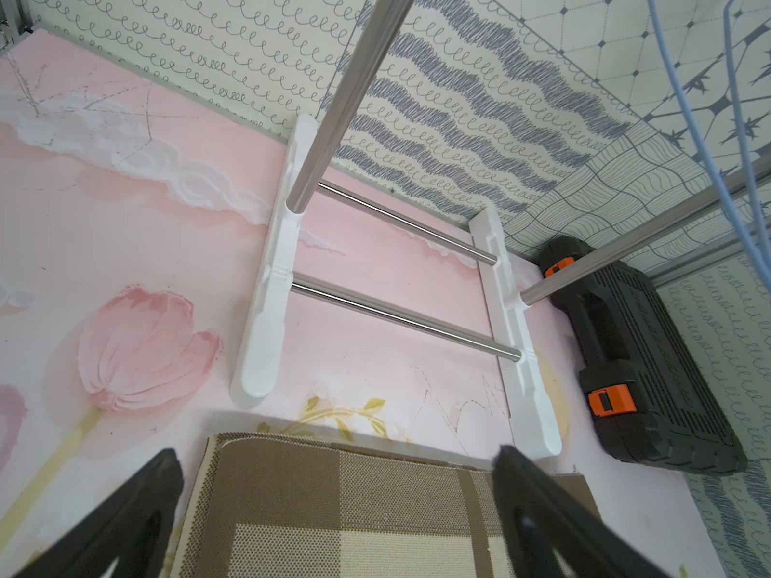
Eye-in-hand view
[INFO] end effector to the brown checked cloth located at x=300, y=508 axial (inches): 4
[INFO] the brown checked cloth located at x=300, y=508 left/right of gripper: left
